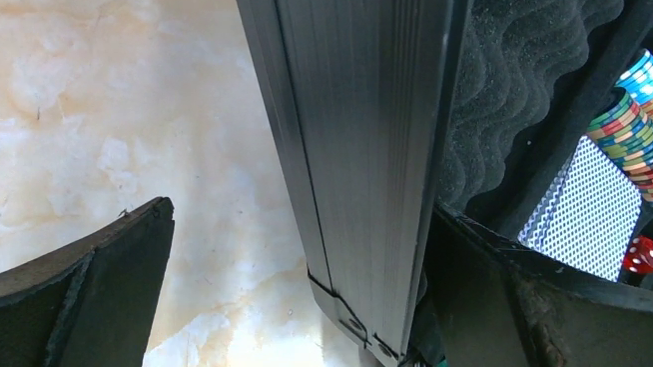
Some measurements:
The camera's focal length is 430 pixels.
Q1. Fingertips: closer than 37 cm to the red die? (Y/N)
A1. Y

